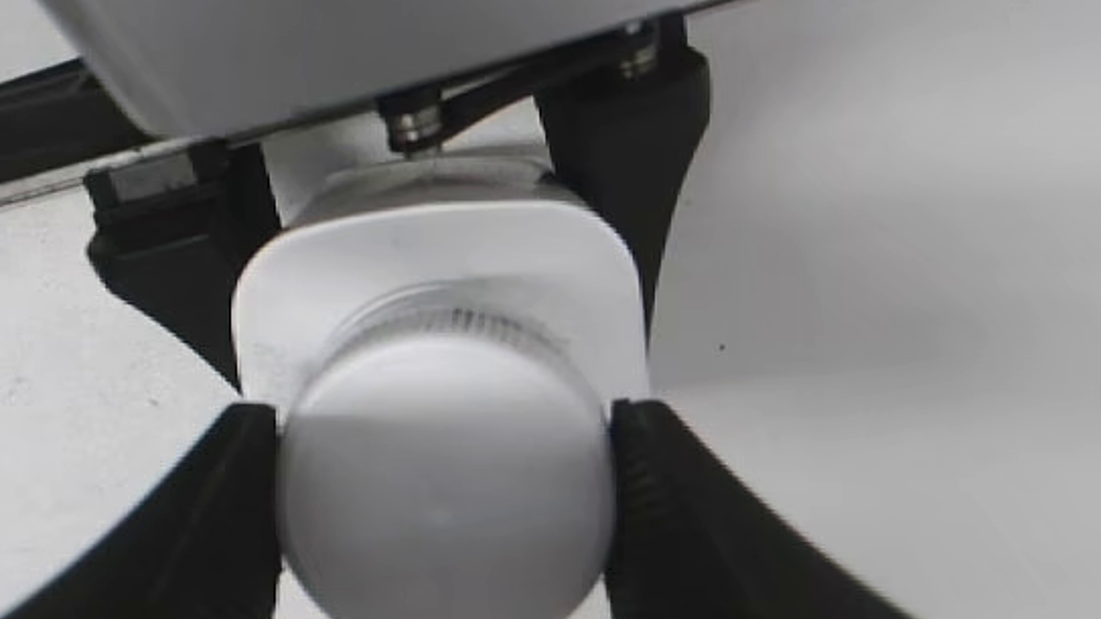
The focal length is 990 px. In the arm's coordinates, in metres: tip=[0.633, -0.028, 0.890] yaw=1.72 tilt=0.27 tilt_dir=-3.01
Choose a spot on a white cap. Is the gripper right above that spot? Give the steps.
White cap: at (443, 496)
Where the gripper would land: (447, 479)
Error right in the image ≈ -0.001 m
Error up in the image ≈ 0.002 m
Image right, in the arm's axes = (cos(yaw), sin(yaw)) = (cos(1.72), sin(1.72)) = (-0.149, 0.989)
Image up, in the arm's axes = (-sin(yaw), cos(yaw)) = (-0.989, -0.149)
Move = error right × image right + error up × image up = -0.001 × (-0.149, 0.989) + 0.002 × (-0.989, -0.149) = (-0.002, -0.001) m
New position = tip + move = (0.633, -0.028) + (-0.002, -0.001) = (0.631, -0.029) m
Distance to move = √((-0.002)² + (-0.001)²) = 0.002 m
Lined up (within 0.02 m)? 0.002 < 0.02, so yes
